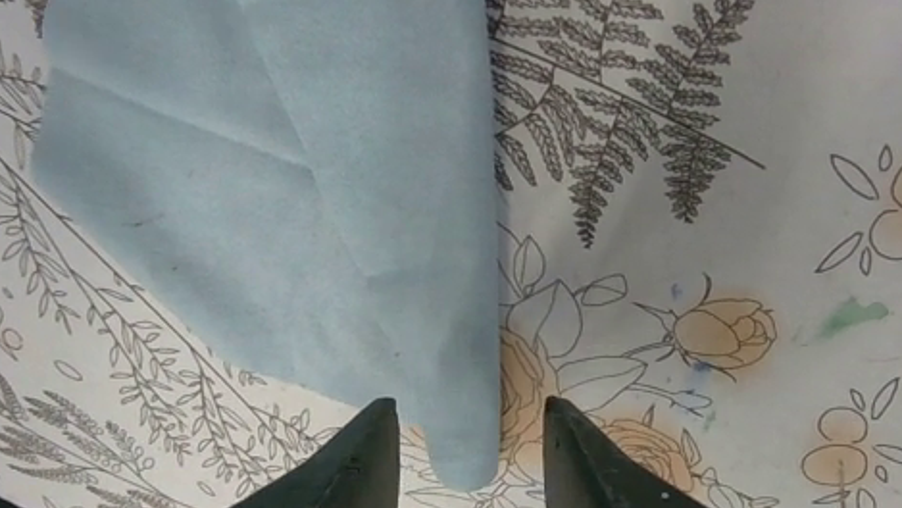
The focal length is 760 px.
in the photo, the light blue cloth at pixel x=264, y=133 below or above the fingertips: above
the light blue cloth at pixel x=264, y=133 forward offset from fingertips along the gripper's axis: 4.5 centimeters
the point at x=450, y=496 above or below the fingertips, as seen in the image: below
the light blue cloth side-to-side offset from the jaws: left: 4.0 centimeters
